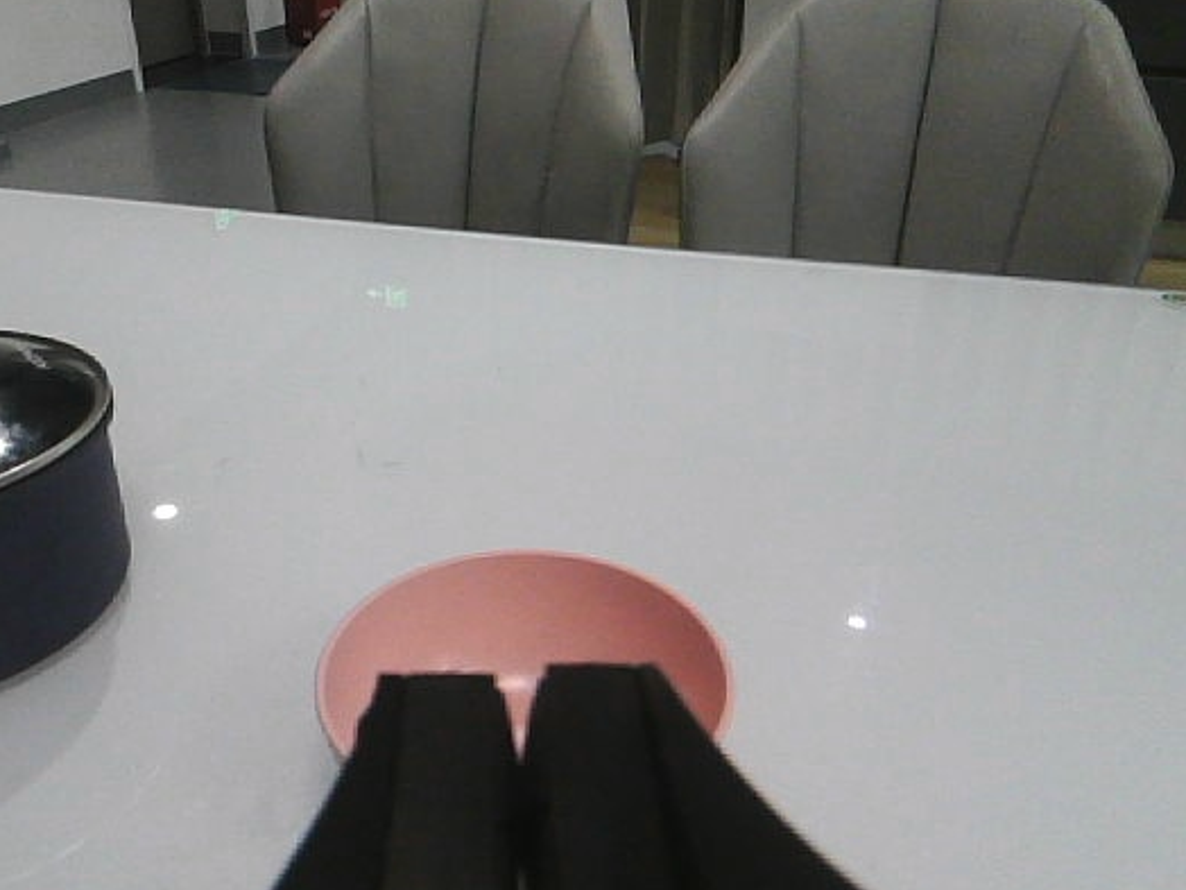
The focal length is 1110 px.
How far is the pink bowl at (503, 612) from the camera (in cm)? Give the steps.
Physical size ≈ 13.9 cm
Edge pixels: (322, 658), (715, 637)
Apparent size = sqrt((715 - 322)^2 + (658 - 637)^2) = 394 px
Distance from the camera = focal length * physical size / apparent size = 1110 * 13.9 / 394 = 39.2 cm
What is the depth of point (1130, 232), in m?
1.08
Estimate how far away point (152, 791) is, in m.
0.40
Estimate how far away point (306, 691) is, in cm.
44.3
